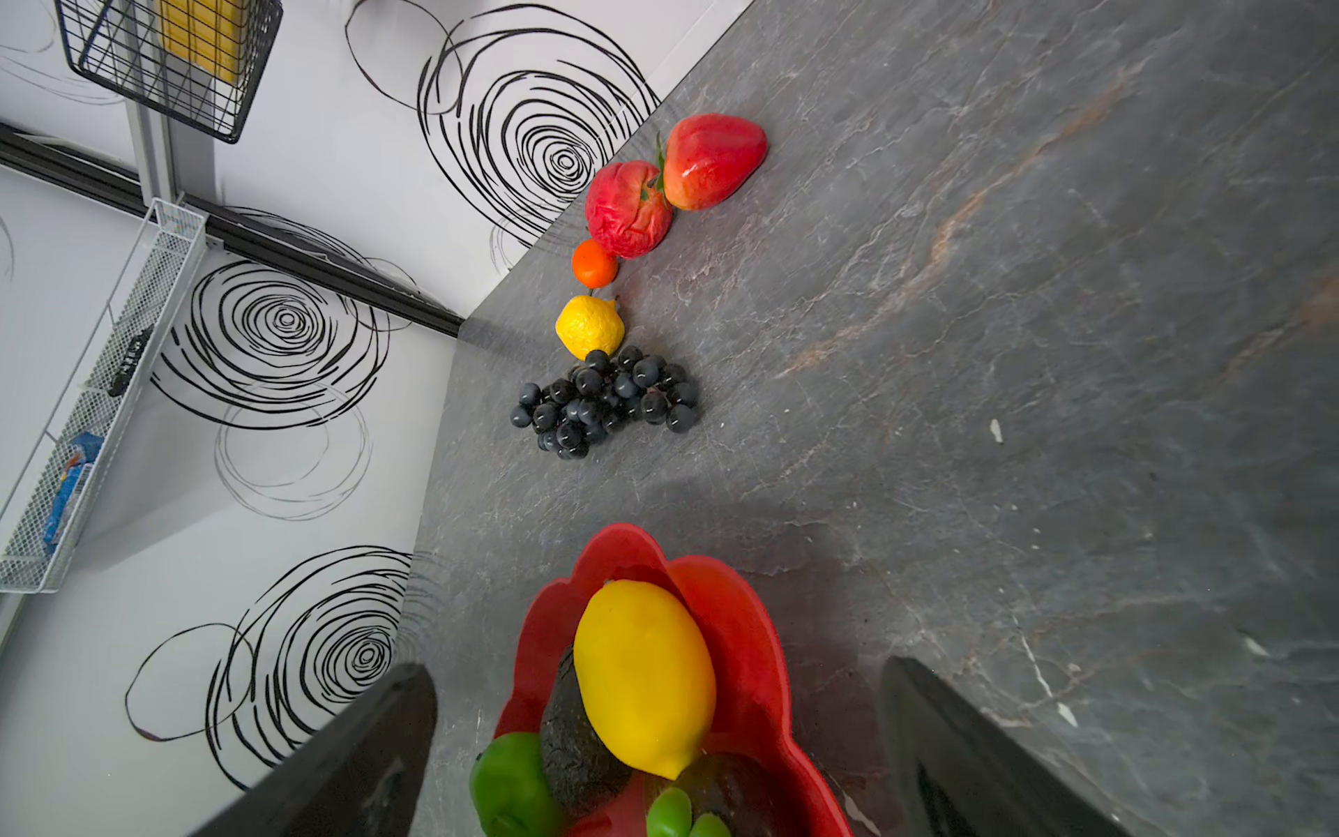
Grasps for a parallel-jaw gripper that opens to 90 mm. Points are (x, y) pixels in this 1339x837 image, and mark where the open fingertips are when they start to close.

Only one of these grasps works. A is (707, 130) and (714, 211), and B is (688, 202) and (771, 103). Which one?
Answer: A

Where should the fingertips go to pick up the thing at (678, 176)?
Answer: [[699, 223], [736, 106]]

